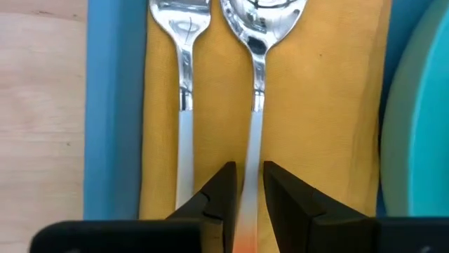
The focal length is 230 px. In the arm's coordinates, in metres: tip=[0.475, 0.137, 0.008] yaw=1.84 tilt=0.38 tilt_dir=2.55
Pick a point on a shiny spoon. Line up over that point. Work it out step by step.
Shiny spoon: at (262, 20)
Where the gripper would land: (247, 168)
Gap right in the image: about 0.005 m
Gap up in the image: about 0.068 m
Image right, in the arm's axes = (cos(yaw), sin(yaw)) = (cos(1.84), sin(1.84)) = (-0.266, 0.964)
Image up, in the arm's axes = (-sin(yaw), cos(yaw)) = (-0.964, -0.266)
Move = gap right * image right + gap up * image up = 0.005 * (-0.266, 0.964) + 0.068 * (-0.964, -0.266) = (-0.067, -0.013) m
New position = tip + move = (0.475, 0.137) + (-0.067, -0.013) = (0.408, 0.124) m
Distance to move = sqrt((-0.067)^2 + (-0.013)^2) = 0.068 m
Lined up already (within 0.02 m)? 0.068 >= 0.02, so no
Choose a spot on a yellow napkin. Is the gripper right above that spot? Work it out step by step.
Yellow napkin: at (325, 63)
Where the gripper would land: (247, 168)
Gap right in the image: about 0.039 m
Gap up in the image: about 0.050 m
Image right, in the arm's axes = (cos(yaw), sin(yaw)) = (cos(1.84), sin(1.84)) = (-0.266, 0.964)
Image up, in the arm's axes = (-sin(yaw), cos(yaw)) = (-0.964, -0.266)
Move = gap right * image right + gap up * image up = 0.039 * (-0.266, 0.964) + 0.050 * (-0.964, -0.266) = (-0.059, 0.024) m
New position = tip + move = (0.475, 0.137) + (-0.059, 0.024) = (0.416, 0.161) m
Distance to move = sqrt((-0.059)^2 + 0.024^2) = 0.064 m
Lined up (within 0.02 m)? 0.064 >= 0.02, so no
